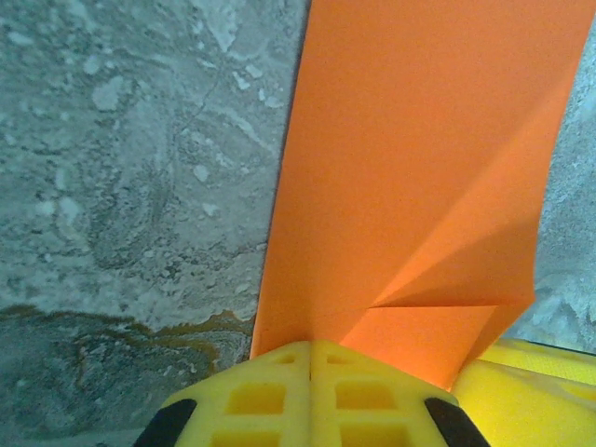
(1) depth of the surface at [281, 74]
[1] 0.6in
[2] 1.2in
[3] 0.3in
[4] 2.6in
Solution: [4]
(2) Let me know the depth of the surface at [418, 120].
[1] 3.4in
[2] 2.1in
Solution: [1]
(3) Please tell me the depth of the surface at [478, 244] as seen from the camera.
[1] 4.6in
[2] 2.2in
Solution: [1]
(4) In three-dimensional space, how far apart are the surface at [556, 240] and the surface at [95, 354]?
[1] 6.6in
[2] 12.8in
[3] 3.4in
[4] 24.9in
Solution: [1]
(5) Tell me the distance between the surface at [478, 244] and the surface at [281, 74].
[1] 2.1in
[2] 3.4in
[3] 1.3in
Solution: [2]
(6) Taking 4in as the threshold, is the surface at [173, 409] beyond it from the camera?
[1] Yes
[2] No
Solution: [2]
(7) Nearer to camera: the surface at [556, 240], or the surface at [538, 98]?
[1] the surface at [556, 240]
[2] the surface at [538, 98]
Solution: [2]
(8) Determine the distance from the surface at [173, 409] to the surface at [418, 120].
[1] 4.7in
[2] 2.0in
[3] 3.1in
[4] 1.3in
Solution: [3]
